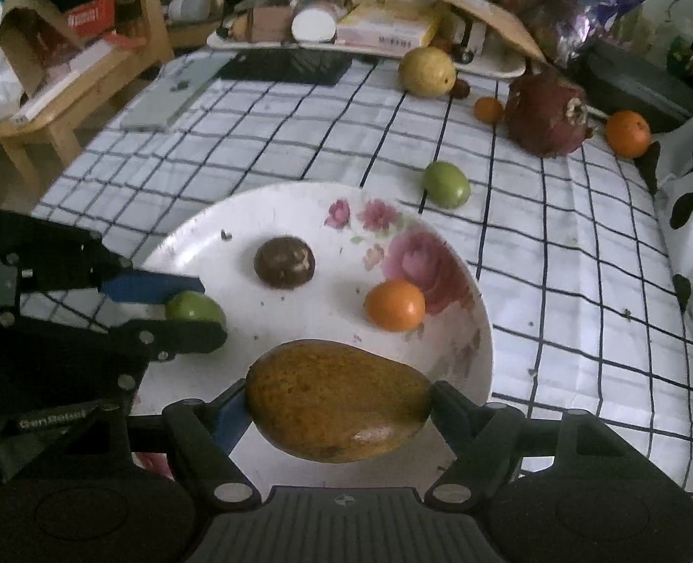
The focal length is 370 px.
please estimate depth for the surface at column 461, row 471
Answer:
Estimated at 60 millimetres.
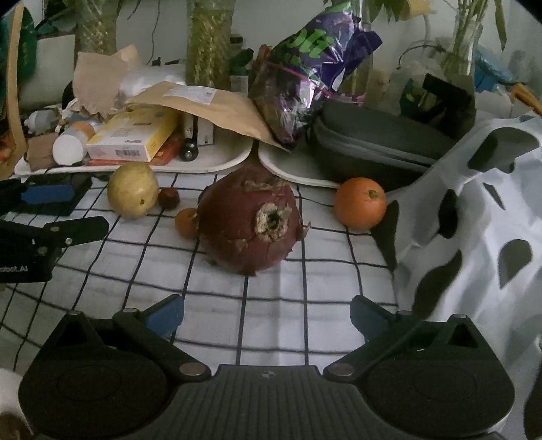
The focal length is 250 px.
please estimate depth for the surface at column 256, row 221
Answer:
Estimated at 155 millimetres.
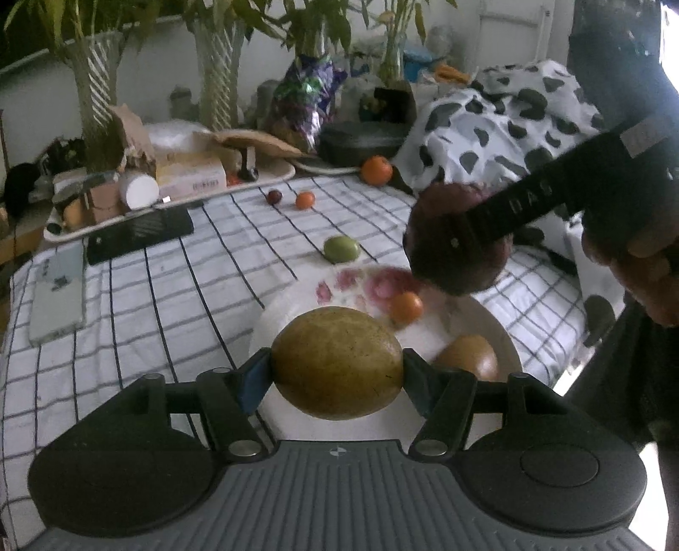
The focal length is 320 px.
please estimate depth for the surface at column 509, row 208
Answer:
Estimated at 110 millimetres.
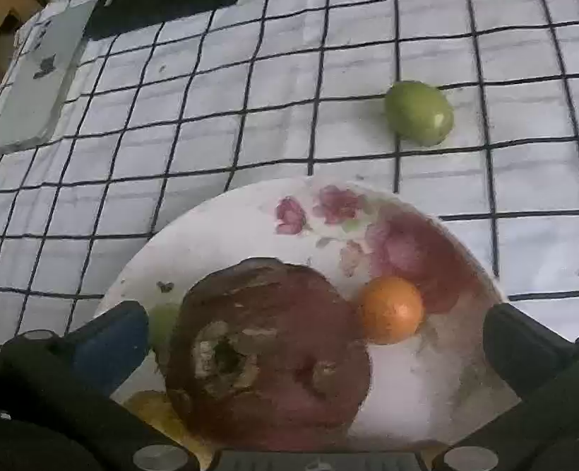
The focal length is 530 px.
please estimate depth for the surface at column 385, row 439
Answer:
Estimated at 201 millimetres.
